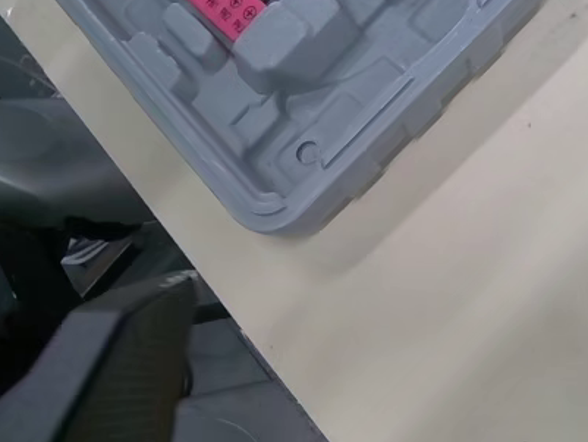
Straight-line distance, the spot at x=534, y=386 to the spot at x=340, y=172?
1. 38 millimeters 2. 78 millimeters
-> 2
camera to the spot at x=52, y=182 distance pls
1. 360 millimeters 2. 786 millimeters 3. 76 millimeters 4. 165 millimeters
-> 1
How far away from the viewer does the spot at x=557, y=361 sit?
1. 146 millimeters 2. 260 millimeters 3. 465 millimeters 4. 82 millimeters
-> 1
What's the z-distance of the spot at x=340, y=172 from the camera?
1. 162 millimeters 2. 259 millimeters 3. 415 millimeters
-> 1
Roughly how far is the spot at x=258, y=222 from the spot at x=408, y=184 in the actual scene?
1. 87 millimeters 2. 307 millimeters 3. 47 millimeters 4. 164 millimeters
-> 3
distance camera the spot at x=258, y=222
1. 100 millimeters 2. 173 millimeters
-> 2
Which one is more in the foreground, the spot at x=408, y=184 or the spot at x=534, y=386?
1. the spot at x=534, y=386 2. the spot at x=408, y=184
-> 1
